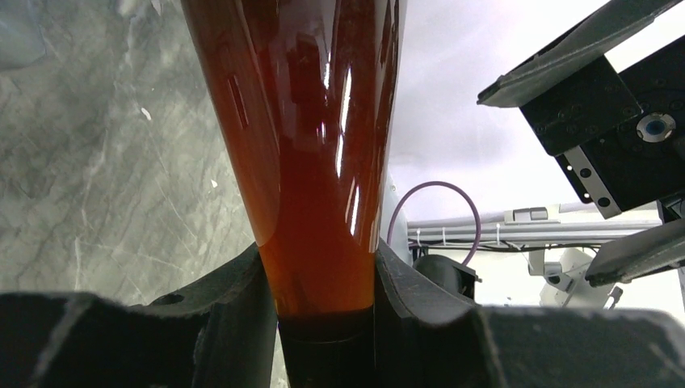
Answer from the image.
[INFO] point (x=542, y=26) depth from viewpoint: 0.430 m
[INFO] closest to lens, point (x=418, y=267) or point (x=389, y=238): point (x=418, y=267)
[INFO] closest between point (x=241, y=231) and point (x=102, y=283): point (x=102, y=283)
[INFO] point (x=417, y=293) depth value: 0.082 m
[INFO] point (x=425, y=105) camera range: 0.550 m
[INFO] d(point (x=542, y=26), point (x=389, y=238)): 0.387 m
